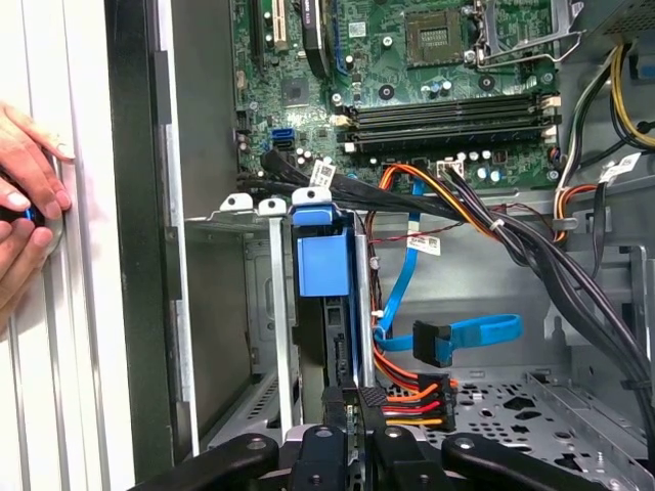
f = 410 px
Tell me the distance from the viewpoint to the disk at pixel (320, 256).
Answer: approx. 17.9 cm
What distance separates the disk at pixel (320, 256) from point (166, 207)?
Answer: approx. 7.0 cm
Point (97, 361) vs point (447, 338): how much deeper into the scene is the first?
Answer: approx. 21.4 cm
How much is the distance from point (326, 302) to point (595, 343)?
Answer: approx. 13.5 cm
